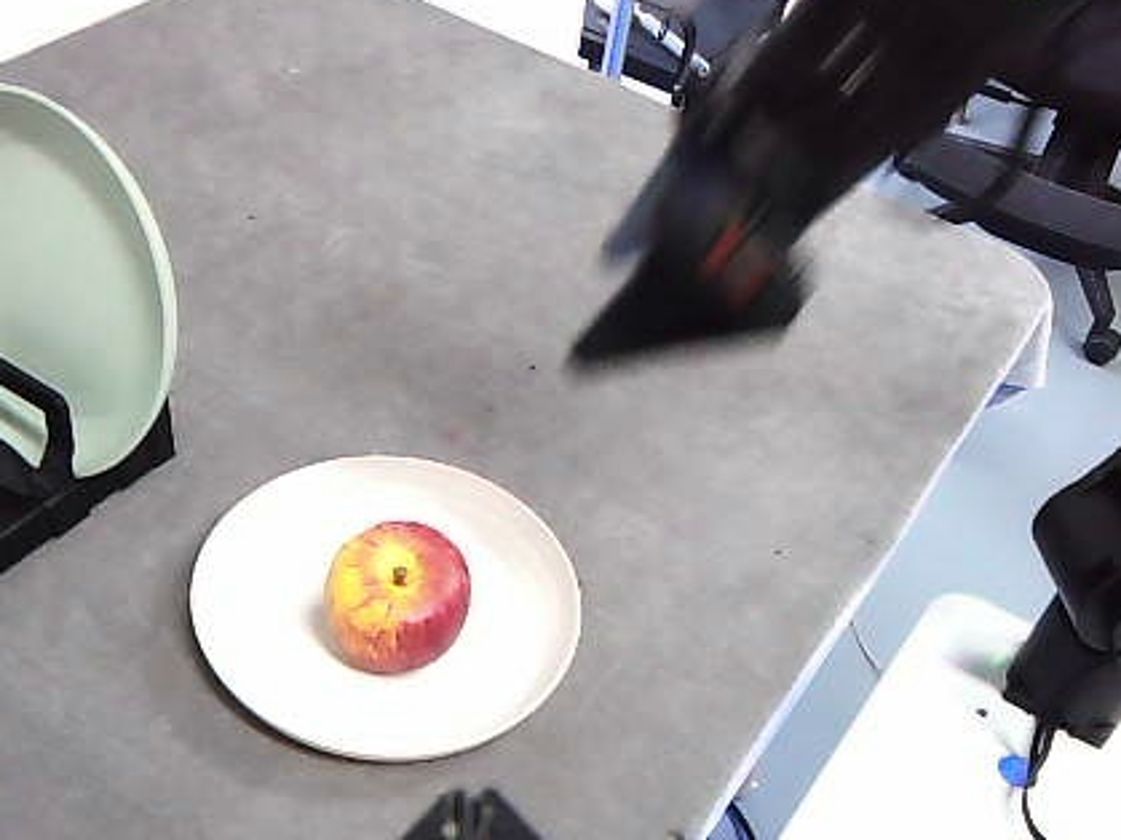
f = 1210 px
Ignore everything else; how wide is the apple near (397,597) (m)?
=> ~0.072 metres.
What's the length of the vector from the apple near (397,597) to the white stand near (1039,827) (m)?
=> ~0.333 metres.
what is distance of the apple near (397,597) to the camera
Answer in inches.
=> ~23.0 inches.
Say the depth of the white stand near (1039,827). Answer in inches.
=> ~23.5 inches.
